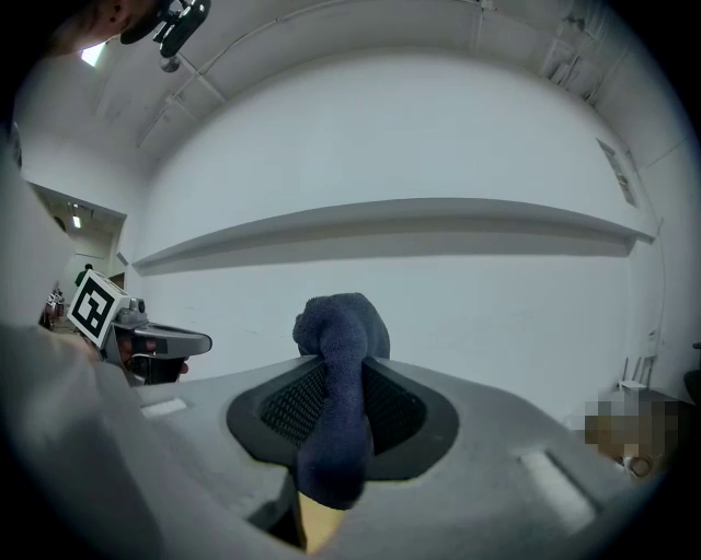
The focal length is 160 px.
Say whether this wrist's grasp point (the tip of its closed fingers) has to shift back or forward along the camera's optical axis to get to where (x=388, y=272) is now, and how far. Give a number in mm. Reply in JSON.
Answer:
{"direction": "forward", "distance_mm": 535}

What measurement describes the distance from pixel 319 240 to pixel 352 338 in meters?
0.671

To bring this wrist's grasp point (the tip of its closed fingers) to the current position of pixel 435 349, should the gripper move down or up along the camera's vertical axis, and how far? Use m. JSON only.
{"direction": "down", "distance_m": 0.228}

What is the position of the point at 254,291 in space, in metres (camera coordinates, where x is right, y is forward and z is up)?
(-0.473, 0.784, -0.074)

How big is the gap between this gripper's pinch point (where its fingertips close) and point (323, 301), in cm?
3.8

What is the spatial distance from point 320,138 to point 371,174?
329 mm

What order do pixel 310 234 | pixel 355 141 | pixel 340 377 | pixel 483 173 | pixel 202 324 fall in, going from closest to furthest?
pixel 340 377 < pixel 483 173 < pixel 355 141 < pixel 310 234 < pixel 202 324

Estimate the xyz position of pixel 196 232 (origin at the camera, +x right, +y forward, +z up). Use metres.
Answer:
(-0.849, 0.728, 0.252)

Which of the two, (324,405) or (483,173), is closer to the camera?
(324,405)

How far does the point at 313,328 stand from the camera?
105 mm

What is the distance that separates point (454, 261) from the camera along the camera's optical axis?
1.919 ft

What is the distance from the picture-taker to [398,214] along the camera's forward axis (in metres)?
0.606

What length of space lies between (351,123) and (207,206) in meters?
0.863

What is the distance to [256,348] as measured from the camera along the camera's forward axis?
0.752 metres

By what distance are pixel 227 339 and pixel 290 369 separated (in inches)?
40.73

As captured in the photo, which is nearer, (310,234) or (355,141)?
(355,141)

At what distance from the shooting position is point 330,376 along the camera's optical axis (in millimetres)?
94

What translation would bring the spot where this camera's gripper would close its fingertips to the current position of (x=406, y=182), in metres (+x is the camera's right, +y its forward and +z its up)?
(0.207, 0.387, 0.372)

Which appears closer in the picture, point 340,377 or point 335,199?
point 340,377

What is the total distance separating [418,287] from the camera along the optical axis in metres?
0.609

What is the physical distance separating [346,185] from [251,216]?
420 mm

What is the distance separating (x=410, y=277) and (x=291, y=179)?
2.013ft

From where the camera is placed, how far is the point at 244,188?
661mm

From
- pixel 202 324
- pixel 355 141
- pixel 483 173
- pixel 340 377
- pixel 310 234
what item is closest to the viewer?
pixel 340 377

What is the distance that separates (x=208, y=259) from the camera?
0.908 metres

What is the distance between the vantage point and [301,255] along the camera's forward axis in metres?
0.737

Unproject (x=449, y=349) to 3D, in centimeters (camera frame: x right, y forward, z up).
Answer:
(39.8, 55.5, -28.3)
